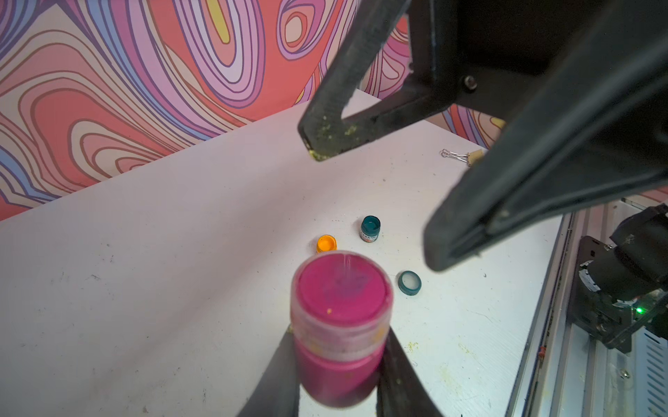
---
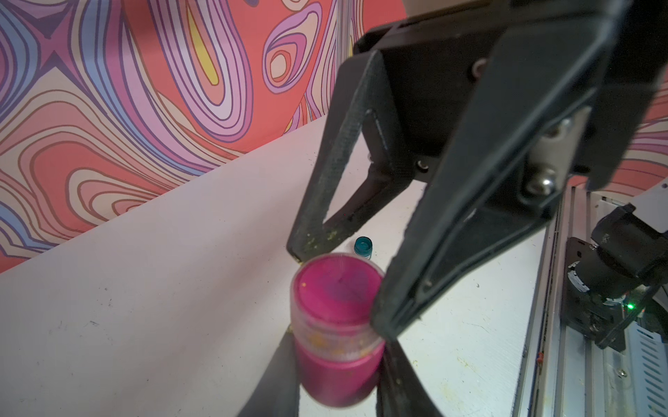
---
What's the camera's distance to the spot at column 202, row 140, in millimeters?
About 579 millimetres.
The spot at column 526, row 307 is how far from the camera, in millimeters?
Somewhere near 370 millimetres.
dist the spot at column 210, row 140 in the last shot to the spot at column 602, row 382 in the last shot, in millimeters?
Straight line: 809 millimetres.
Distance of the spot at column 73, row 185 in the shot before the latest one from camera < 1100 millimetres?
Yes
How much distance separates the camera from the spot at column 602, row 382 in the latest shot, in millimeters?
Close to 300 millimetres.
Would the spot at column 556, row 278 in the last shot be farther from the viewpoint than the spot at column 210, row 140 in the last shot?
No
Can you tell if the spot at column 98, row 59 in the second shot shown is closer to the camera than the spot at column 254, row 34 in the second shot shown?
Yes
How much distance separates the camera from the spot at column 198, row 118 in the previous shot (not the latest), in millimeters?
It's 548 millimetres away.
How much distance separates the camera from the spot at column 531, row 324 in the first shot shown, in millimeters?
337 millimetres from the camera.
